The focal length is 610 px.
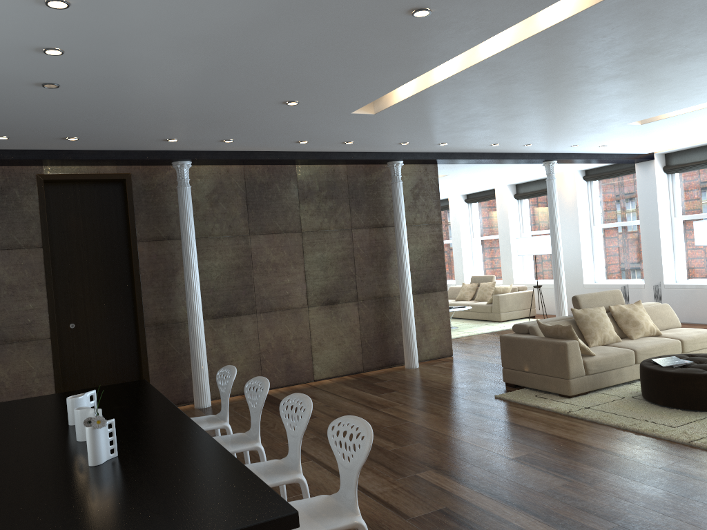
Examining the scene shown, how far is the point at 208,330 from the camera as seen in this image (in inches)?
297

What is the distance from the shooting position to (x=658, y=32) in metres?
4.26

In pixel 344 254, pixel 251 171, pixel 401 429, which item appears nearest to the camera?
pixel 401 429

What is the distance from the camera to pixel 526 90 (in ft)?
18.2

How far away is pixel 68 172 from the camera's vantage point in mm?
6853

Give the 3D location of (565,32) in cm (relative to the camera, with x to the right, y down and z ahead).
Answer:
(142, -156, 410)

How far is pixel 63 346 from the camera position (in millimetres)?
6998

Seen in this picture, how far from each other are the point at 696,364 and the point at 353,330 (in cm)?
423

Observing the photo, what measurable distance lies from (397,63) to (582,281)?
9289 millimetres

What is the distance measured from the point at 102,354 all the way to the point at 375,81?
182 inches

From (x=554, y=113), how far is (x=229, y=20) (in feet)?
14.3

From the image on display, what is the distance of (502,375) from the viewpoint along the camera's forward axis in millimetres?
6987

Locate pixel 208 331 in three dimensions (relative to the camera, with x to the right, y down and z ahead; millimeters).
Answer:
(-1787, 819, 7529)

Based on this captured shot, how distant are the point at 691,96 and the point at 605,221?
6.18 metres

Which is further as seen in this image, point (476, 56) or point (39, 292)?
point (39, 292)

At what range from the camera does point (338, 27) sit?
3670mm

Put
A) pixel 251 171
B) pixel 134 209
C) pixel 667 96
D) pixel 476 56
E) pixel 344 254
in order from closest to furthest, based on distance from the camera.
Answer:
pixel 476 56, pixel 667 96, pixel 134 209, pixel 251 171, pixel 344 254

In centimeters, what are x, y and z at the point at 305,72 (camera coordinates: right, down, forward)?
(-35, -141, 450)

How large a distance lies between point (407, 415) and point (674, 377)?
246cm

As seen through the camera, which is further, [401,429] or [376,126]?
[376,126]

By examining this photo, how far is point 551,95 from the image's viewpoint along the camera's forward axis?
5850mm

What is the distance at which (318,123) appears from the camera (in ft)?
20.4
